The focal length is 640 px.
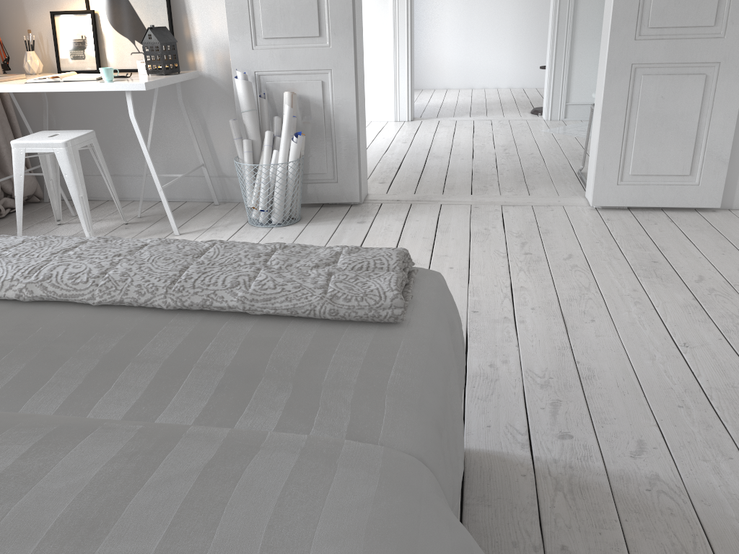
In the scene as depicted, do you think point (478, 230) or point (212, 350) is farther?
point (478, 230)

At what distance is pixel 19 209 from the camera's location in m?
3.17

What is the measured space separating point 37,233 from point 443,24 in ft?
22.3

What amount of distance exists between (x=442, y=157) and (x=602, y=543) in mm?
3874

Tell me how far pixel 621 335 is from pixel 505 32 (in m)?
7.41

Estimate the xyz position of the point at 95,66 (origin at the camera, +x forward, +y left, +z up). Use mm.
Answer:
(3609, 1544, 1178)

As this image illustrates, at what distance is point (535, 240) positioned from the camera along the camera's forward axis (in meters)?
3.13

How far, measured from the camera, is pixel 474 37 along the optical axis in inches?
345

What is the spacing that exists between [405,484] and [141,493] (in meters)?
0.30

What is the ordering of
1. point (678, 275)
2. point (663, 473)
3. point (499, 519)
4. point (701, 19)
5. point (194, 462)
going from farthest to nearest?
point (701, 19), point (678, 275), point (663, 473), point (499, 519), point (194, 462)

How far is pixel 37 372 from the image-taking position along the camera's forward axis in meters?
1.00

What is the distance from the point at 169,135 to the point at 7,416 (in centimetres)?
325

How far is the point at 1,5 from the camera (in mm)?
3687

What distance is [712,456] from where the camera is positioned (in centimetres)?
160

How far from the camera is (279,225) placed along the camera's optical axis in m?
3.45

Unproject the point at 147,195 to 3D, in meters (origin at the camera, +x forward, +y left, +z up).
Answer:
(4.01, 1.39, 0.49)

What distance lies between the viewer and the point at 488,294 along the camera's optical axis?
100 inches

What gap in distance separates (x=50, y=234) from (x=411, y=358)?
3.00 metres

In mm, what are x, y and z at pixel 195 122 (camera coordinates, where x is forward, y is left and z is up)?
(3777, 1029, 896)

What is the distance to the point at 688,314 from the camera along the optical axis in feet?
7.67

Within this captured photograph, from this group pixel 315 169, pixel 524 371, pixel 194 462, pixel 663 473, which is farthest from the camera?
pixel 315 169

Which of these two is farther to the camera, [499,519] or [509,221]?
[509,221]
